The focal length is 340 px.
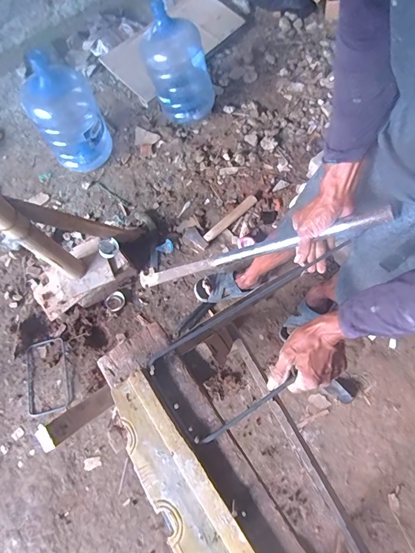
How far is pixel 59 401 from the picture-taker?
1.272m

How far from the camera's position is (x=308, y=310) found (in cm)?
130.2

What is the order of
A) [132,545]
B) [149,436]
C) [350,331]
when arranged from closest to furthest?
[350,331] < [149,436] < [132,545]

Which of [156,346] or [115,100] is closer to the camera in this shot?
[156,346]

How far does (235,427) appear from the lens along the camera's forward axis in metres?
1.197

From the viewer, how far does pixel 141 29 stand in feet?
6.899

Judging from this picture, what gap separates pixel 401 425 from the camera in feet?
4.110

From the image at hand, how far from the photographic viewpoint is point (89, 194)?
165.1cm

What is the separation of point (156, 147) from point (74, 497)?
1.553 metres

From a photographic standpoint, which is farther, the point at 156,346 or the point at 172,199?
the point at 172,199

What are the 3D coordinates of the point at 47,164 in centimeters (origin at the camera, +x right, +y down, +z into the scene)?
(-82.9, -57.9, 175.4)

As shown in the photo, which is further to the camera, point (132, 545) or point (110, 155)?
point (110, 155)

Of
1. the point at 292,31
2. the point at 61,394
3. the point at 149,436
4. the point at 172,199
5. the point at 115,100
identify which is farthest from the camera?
the point at 292,31

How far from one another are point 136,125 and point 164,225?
645 mm

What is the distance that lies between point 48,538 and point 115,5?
2.604 metres

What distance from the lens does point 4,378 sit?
1.334 m

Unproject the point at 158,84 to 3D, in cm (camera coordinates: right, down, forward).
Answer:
(-23.1, -90.1, 159.1)

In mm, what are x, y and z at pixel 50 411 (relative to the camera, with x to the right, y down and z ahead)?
(-582, 502, 1257)

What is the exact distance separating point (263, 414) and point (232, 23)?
2275 mm

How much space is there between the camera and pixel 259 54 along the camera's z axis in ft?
6.976

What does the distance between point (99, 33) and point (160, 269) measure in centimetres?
153.0

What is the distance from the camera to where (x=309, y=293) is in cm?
132.6

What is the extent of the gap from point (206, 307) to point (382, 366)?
2.339 ft
